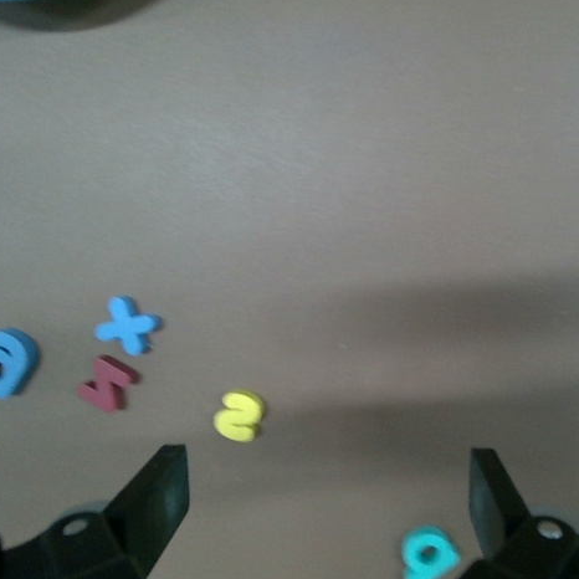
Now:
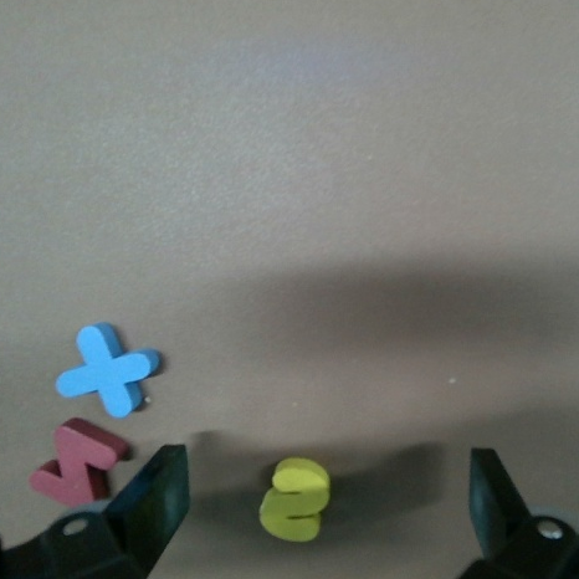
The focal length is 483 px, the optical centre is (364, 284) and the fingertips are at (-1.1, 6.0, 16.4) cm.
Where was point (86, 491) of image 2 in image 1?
[111, 400]
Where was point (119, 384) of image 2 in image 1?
[134, 335]
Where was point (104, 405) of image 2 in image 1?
[124, 347]
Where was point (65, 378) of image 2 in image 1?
[99, 328]
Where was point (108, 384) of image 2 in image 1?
[126, 334]
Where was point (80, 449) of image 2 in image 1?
[108, 373]
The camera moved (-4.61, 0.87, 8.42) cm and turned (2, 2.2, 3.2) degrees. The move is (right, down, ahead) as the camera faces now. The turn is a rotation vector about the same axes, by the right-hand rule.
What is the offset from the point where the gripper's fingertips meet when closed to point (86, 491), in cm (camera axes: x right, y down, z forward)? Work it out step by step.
In image 1: (111, 400)
Lens distortion: small
Corrected for the turn = (111, 400) rotated by (-2, -2.2, -3.2) degrees = (92, 436)
Disparity in y = 436 - 491 = -55 px
Pixels from centre = 436 - 284 = 152 px
Depth = (focal length * move down - pixels from centre * move ahead) / disparity = (483 * 0.87 - 152 * 8.42) / (-55) = (420.21 - 1279.84) / (-55) = -859.63 / (-55) = 15.6 cm
Right of the camera: about -9.1 cm
Down from the camera: about 6.8 cm
Offset = (right, down, depth) - fingertips = (-9.1, 6.8, 15.6) - (-1.1, 6.0, 16.4) = (-8.0, 0.8, -0.8) cm
Would closing now pinch that exact spot? no
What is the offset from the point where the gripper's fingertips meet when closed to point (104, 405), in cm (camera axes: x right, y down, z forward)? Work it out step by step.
In image 1: (124, 347)
Lens distortion: small
Corrected for the turn = (124, 347) rotated by (-2, -2.2, -3.2) degrees = (103, 380)
Disparity in y = 380 - 405 = -25 px
Pixels from centre = 380 - 284 = 96 px
Depth = (focal length * move down - pixels from centre * move ahead) / disparity = (483 * 0.87 - 96 * 8.42) / (-25) = (420.21 - 808.32) / (-25) = -388.11 / (-25) = 15.5 cm
Right of the camera = (x - centre x) * depth / focal length = (104 - 364) * 15.5 / 483 = -8.3 cm
Down from the camera = (y - centre y) * depth / focal length = (405 - 284) * 15.5 / 483 = 3.9 cm
Offset = (right, down, depth) - fingertips = (-8.3, 3.9, 15.5) - (-1.1, 6.0, 16.4) = (-7.2, -2.1, -0.9) cm
Would closing now pinch that exact spot? no
